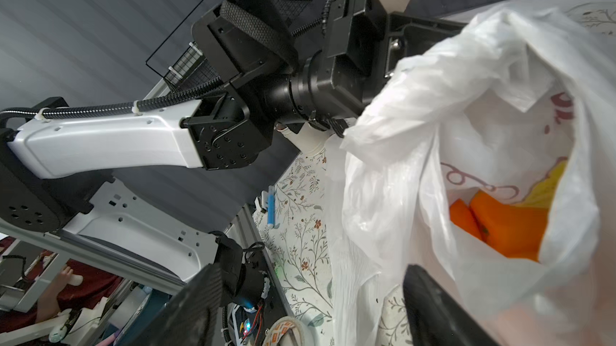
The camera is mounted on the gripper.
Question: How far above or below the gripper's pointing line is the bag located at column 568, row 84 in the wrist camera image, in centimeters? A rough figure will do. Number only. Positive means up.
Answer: 7

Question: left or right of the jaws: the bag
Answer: right

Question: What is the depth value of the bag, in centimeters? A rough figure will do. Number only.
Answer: 9

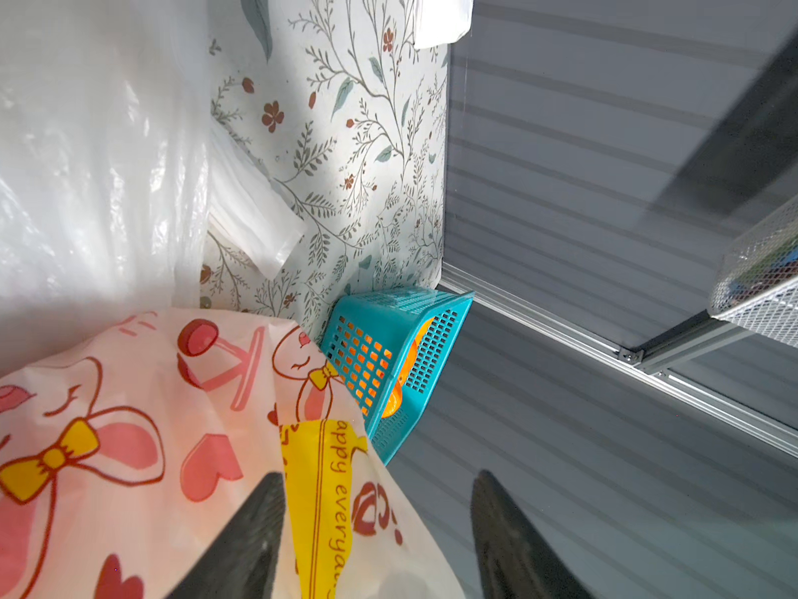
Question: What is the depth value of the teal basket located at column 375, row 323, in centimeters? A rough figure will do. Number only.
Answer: 34

